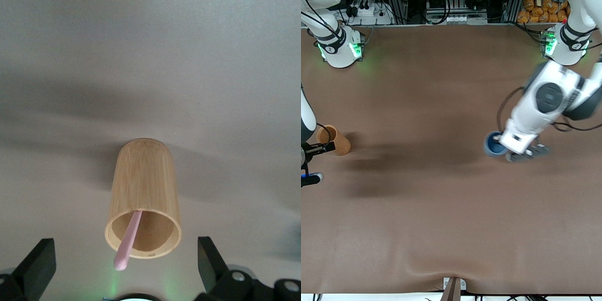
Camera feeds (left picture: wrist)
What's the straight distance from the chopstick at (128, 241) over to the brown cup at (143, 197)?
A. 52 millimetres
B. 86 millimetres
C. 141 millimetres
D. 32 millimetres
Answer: A. 52 millimetres
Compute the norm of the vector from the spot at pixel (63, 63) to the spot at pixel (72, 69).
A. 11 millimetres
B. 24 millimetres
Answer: A. 11 millimetres
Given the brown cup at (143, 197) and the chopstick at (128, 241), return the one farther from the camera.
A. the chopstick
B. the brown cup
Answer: B. the brown cup
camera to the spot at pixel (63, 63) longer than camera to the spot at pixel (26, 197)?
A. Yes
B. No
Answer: B. No
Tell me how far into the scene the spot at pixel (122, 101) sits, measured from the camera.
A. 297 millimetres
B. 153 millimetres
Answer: A. 297 millimetres
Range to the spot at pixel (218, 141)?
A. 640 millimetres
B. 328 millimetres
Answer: B. 328 millimetres
